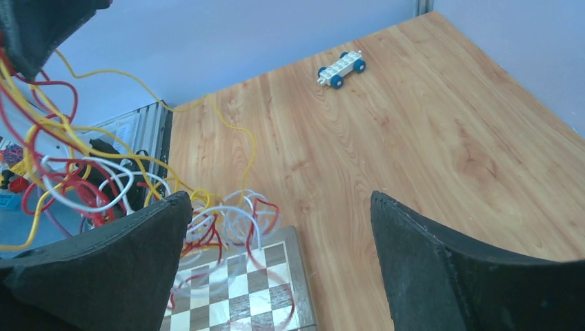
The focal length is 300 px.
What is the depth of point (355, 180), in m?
0.503
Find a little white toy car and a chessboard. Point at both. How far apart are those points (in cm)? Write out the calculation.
Little white toy car: at (350, 62), depth ≈ 64.4 cm
Chessboard: at (248, 305), depth ≈ 40.8 cm
Gap across the image ≈ 45.7 cm
Depth gap = 64.4 − 40.8 = 23.6 cm
Straight-line distance = √(gap across the image² + depth gap²) = √(45.7² + 23.6²) = 51.4 cm
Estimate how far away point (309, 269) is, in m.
0.438
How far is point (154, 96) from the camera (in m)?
0.794
